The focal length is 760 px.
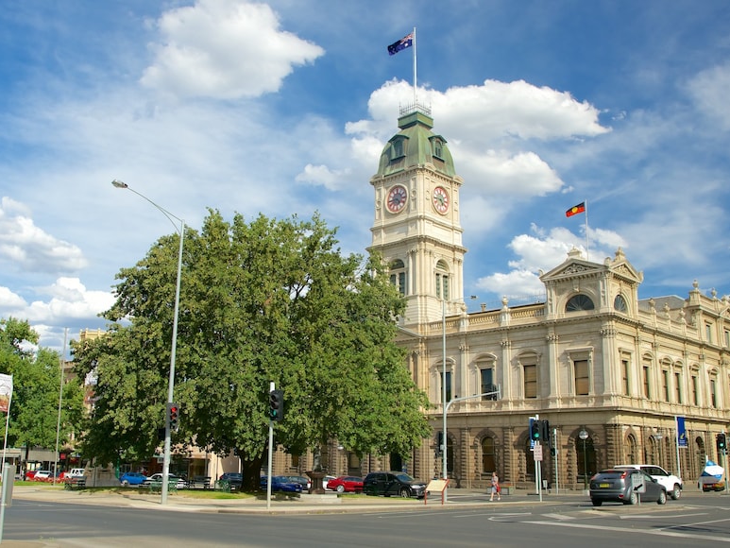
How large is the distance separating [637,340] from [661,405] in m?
6.47

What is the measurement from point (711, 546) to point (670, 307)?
65216mm

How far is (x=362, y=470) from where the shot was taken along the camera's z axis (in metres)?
70.4

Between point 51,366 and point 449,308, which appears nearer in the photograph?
point 51,366

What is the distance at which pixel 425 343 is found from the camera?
235ft

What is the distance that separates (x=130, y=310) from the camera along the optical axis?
40869mm

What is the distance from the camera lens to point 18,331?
201 ft

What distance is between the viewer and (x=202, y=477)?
63.0 metres

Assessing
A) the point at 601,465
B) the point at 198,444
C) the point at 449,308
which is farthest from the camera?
the point at 449,308

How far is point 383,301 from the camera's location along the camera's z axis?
151ft

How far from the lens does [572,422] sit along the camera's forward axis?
60.0m

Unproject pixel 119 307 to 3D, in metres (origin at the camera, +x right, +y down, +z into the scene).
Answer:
(-13.23, 1.81, 40.61)

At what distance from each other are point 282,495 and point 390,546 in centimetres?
2166

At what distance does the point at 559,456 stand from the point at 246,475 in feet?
101

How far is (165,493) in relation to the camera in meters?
29.4

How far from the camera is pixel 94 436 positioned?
39871mm

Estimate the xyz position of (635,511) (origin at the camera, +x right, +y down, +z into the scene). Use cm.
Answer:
(986, 868, 2789)

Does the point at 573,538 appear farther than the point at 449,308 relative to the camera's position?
No

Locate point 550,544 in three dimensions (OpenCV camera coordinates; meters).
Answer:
(3.96, 5.79, 16.29)

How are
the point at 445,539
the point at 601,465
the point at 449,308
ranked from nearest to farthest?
1. the point at 445,539
2. the point at 601,465
3. the point at 449,308

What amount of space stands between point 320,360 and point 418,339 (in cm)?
3644

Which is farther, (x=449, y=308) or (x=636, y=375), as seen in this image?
(x=449, y=308)

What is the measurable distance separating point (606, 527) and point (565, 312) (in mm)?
42306
